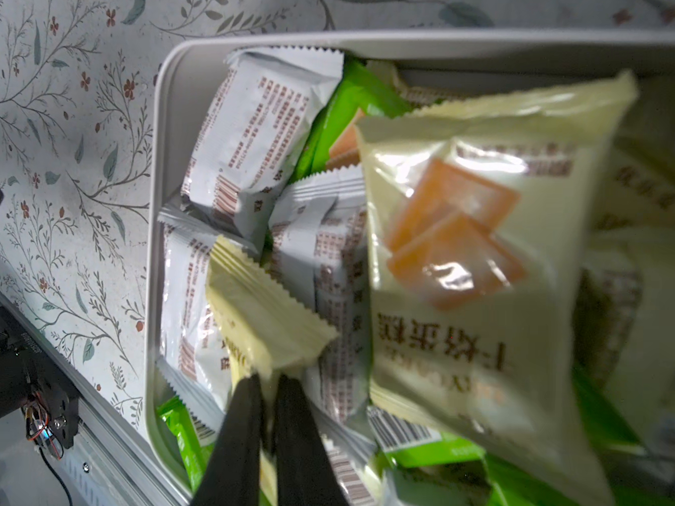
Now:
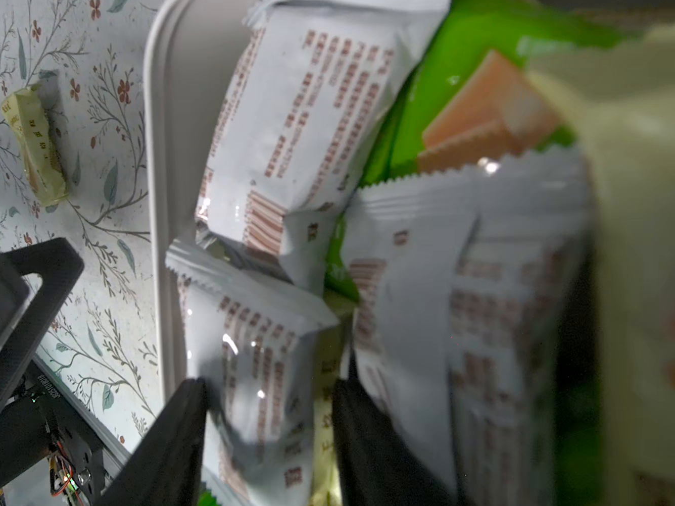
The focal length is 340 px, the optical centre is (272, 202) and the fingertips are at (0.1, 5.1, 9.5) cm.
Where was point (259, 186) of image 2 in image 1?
[224, 172]
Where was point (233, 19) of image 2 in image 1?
[217, 61]
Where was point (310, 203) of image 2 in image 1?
[255, 186]
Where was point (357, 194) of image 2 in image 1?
[290, 185]
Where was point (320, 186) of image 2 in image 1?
[261, 176]
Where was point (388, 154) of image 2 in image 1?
[311, 160]
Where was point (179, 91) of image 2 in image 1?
[177, 104]
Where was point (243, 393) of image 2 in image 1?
[198, 299]
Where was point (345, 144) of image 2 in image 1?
[278, 151]
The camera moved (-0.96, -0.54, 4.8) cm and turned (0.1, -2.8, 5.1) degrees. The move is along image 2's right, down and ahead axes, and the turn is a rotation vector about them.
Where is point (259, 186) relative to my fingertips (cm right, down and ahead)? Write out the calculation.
Match in image 1: (224, 172)
Lens distortion: small
Corrected for the turn = (224, 172) rotated by (-0.1, 2.8, -5.1) degrees = (238, 176)
Parallax in x = 238 - 259 = -21 px
Pixels from centre = 238 - 272 = -34 px
Depth = (focal length * move right - pixels from centre * move ahead) / parallax = (340 * (-0.96) - (-34) * 4.8) / (-21) = (-326.4 - (-163.2)) / (-21) = -163.2 / (-21) = 7.8 cm
Right of the camera = (x - centre x) * depth / focal length = (259 - 272) * 7.8 / 340 = -0.3 cm
Down from the camera = (y - centre y) * depth / focal length = (186 - 202) * 7.8 / 340 = -0.4 cm
Offset = (right, down, depth) - fingertips = (-0.3, -0.4, 7.8) - (0.1, 5.1, 9.5) = (-0.4, -5.5, -1.7) cm
Between the fingers? no
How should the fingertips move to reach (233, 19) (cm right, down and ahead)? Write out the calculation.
Match in image 1: (217, 61)
Lens distortion: small
Corrected for the turn = (217, 61) rotated by (-0.1, 2.8, -5.1) degrees = (222, 67)
Parallax in y = 67 - 19 = 48 px
Pixels from centre = 67 - 202 = -135 px
Depth = (focal length * move down - pixels from centre * move ahead) / parallax = (340 * (-0.54) - (-135) * 4.8) / 48 = (-183.6 - (-648)) / 48 = 464.4 / 48 = 9.7 cm
Right of the camera ~ -1.1 cm
Down from the camera ~ -4.8 cm
Offset = (right, down, depth) - fingertips = (-1.1, -4.8, 9.7) - (0.1, 5.1, 9.5) = (-1.2, -9.9, 0.2) cm
Between the fingers? no
